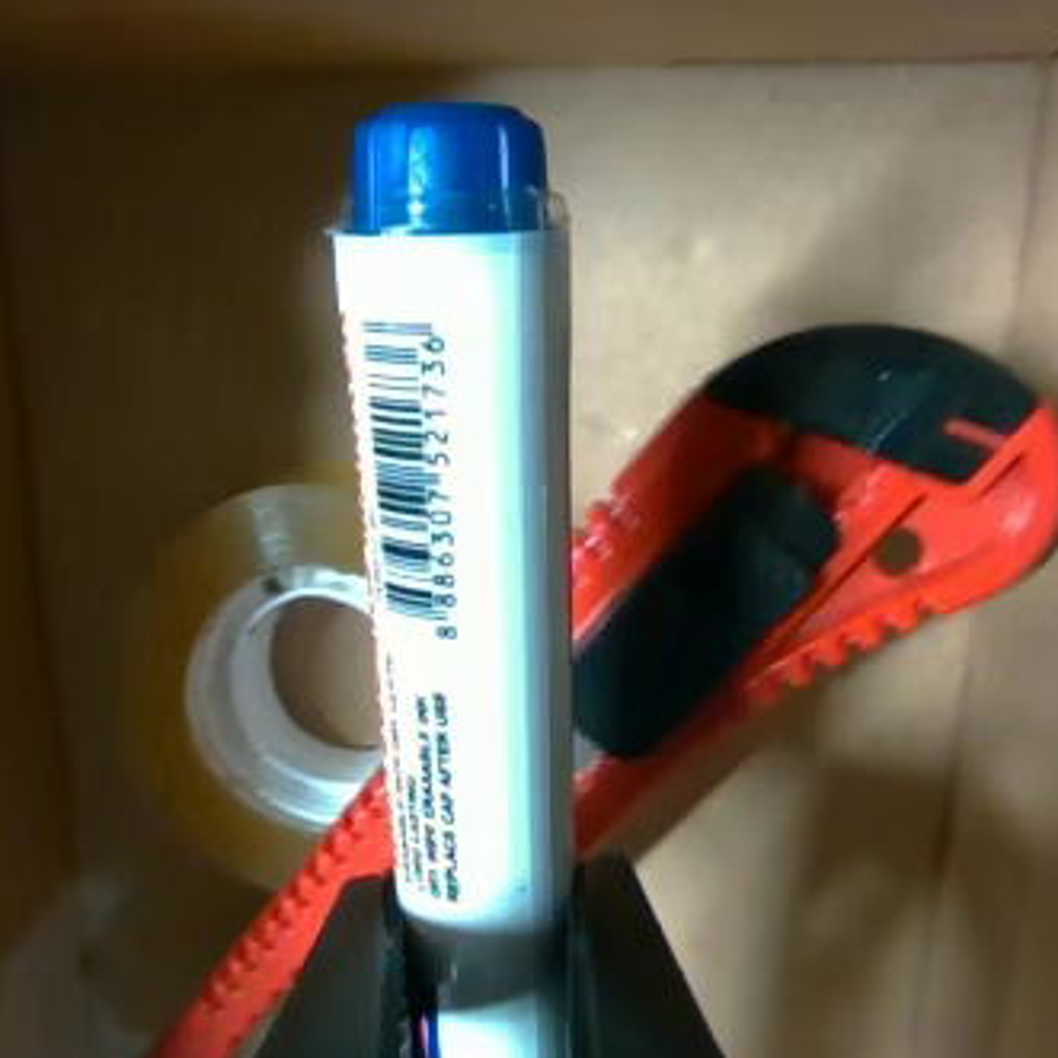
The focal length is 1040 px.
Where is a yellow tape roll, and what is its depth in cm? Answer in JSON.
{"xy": [257, 771], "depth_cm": 14.2}
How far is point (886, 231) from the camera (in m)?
0.123
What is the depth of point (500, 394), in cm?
6.3
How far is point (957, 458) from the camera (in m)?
0.109
